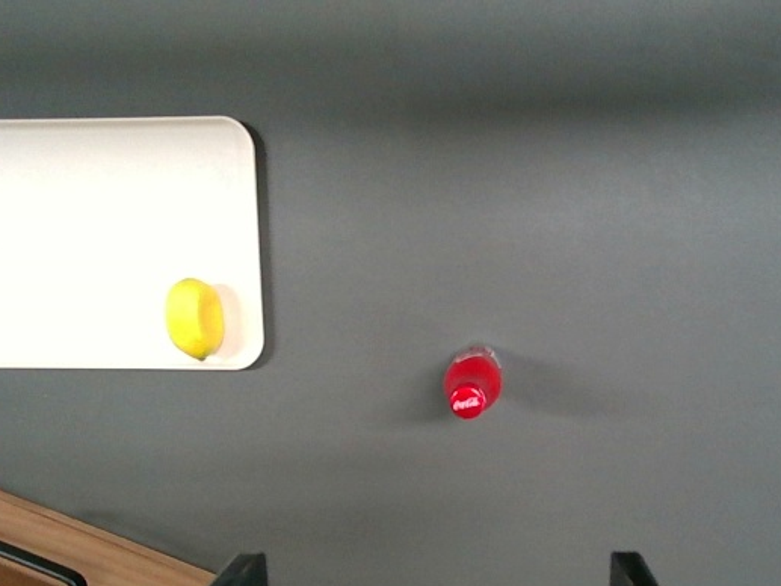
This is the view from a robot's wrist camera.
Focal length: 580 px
Operator: Measure the width of the lemon from the image.
Robot: 5.5 cm.
Operator: How long is the lemon at its longest point?
Robot: 8.1 cm.
Operator: Determine the distance from the lemon near <195, 313> to the bottle near <473, 376>.
Robot: 29.6 cm.
Operator: So how far away from us is the lemon in this picture?
Robot: 58.9 cm.
